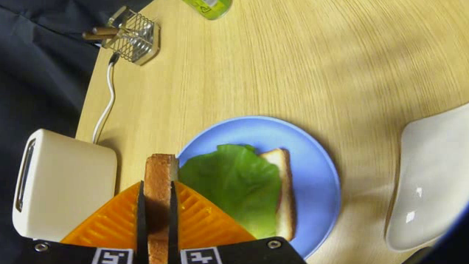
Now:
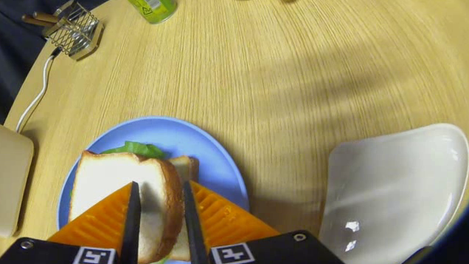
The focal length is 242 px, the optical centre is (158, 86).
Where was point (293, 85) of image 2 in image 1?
[363, 71]
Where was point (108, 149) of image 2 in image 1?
[201, 153]
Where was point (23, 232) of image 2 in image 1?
hidden
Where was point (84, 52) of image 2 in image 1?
[147, 57]
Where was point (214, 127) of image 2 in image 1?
[298, 118]
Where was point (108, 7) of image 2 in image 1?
[156, 6]
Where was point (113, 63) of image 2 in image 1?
[182, 65]
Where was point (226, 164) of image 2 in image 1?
[319, 154]
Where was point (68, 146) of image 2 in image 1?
[154, 151]
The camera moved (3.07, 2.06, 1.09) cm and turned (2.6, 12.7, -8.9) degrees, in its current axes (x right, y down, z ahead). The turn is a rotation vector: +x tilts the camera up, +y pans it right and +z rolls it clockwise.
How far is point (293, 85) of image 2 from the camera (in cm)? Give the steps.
Match in image 1: (363, 71)
Lens distortion: too large to triangulate
Estimated depth ≈ 19.7 cm
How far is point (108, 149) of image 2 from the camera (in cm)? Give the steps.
Match in image 1: (201, 153)
Lens distortion: too large to triangulate
Estimated depth ≈ 25.3 cm
